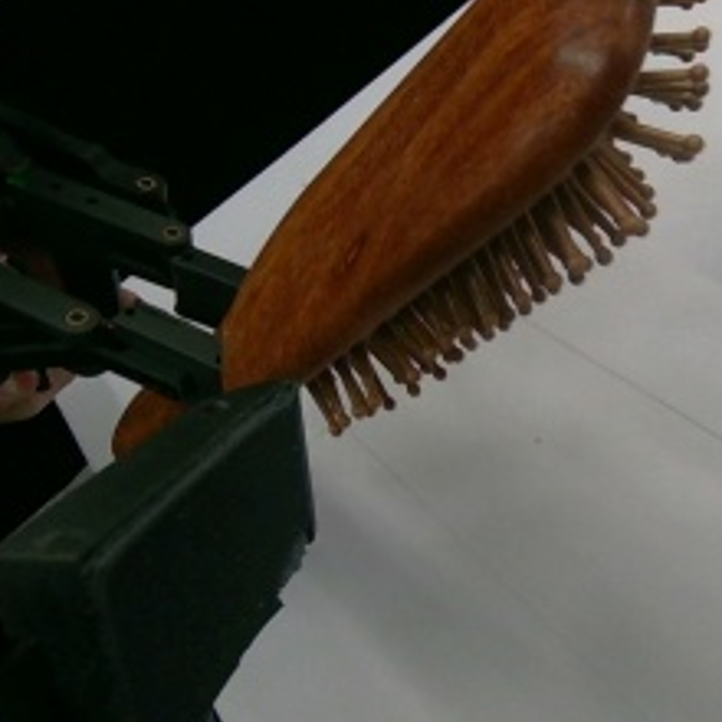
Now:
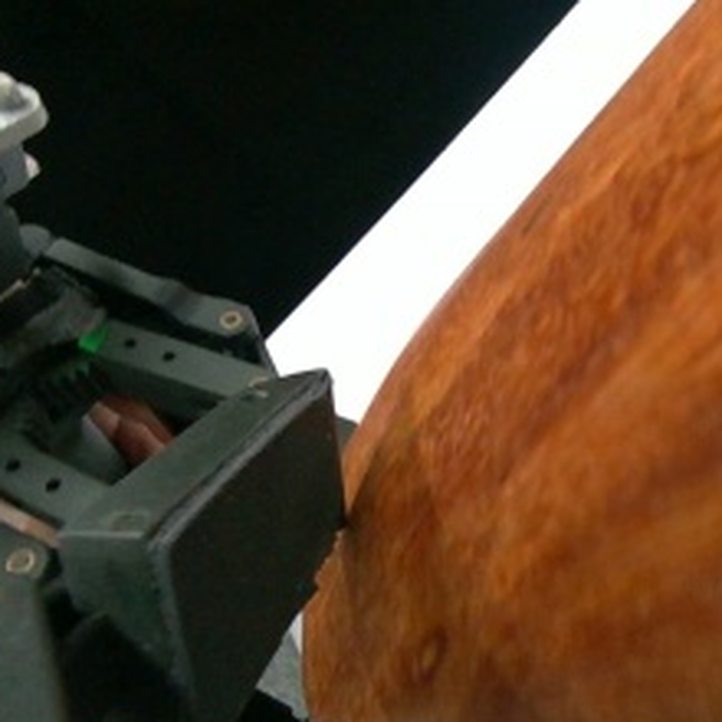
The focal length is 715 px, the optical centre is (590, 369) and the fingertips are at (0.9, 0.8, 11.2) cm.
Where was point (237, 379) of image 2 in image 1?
[152, 225]
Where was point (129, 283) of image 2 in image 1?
[57, 141]
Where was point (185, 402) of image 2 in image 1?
[100, 242]
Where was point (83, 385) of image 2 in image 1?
[4, 219]
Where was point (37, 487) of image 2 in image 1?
out of view
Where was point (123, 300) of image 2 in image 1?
[50, 152]
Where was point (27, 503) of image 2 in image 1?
out of view
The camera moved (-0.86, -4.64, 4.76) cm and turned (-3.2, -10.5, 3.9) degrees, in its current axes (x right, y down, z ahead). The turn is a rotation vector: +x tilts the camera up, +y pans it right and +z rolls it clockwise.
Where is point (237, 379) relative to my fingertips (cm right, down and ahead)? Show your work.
Same point in image 1: (152, 225)
Lens distortion: small
Corrected for the turn = (152, 225) rotated by (3.2, 10.5, -3.9) degrees = (303, 221)
Parallax in y = 221 - 379 = -158 px
Pixels from centre = 221 - 369 = -148 px
Depth = (focal length * move down - pixels from centre * move ahead) / parallax = (715 * (-4.64) - (-148) * 4.76) / (-158) = (-3317.6 - (-704.48)) / (-158) = -2613.12 / (-158) = 16.5 cm
Right of the camera = (x - centre x) * depth / focal length = (237 - 590) * 16.5 / 715 = -8.1 cm
Down from the camera = (y - centre y) * depth / focal length = (379 - 369) * 16.5 / 715 = 0.2 cm
Offset = (right, down, depth) - fingertips = (-8.1, 0.2, 16.5) - (0.9, 0.8, 11.2) = (-9.0, -0.6, 5.3) cm
Between the fingers? no
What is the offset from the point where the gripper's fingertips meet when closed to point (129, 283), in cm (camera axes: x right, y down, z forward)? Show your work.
Same point in image 1: (57, 141)
Lens distortion: small
Corrected for the turn = (57, 141) rotated by (3.2, 10.5, -3.9) degrees = (218, 153)
Parallax in y = 153 - 283 = -130 px
Pixels from centre = 153 - 369 = -216 px
Depth = (focal length * move down - pixels from centre * move ahead) / parallax = (715 * (-4.64) - (-216) * 4.76) / (-130) = (-3317.6 - (-1028.16)) / (-130) = -2289.44 / (-130) = 17.6 cm
Right of the camera ~ -11.5 cm
Down from the camera ~ -2.1 cm
Offset = (right, down, depth) - fingertips = (-11.5, -2.1, 17.6) - (0.9, 0.8, 11.2) = (-12.4, -2.9, 6.4) cm
Between the fingers? no
